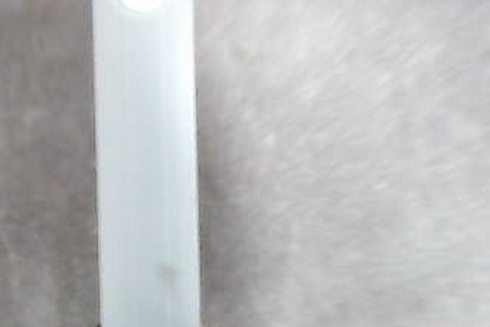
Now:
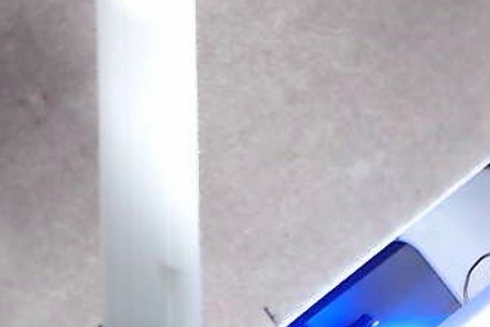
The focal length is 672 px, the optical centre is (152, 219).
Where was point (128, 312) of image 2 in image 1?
moved
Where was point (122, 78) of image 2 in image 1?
moved
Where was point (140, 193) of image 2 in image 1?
moved
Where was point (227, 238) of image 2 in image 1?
out of view
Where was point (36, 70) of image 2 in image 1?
out of view
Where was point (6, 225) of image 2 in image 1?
out of view
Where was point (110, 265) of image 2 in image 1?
moved
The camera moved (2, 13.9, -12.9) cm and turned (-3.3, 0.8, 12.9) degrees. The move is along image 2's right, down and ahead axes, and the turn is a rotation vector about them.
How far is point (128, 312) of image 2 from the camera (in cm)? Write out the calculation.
Match in image 1: it moved, so can't triangulate
Depth ~ 11.4 cm
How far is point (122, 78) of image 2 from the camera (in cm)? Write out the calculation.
Match in image 1: it moved, so can't triangulate
Depth ~ 11.5 cm
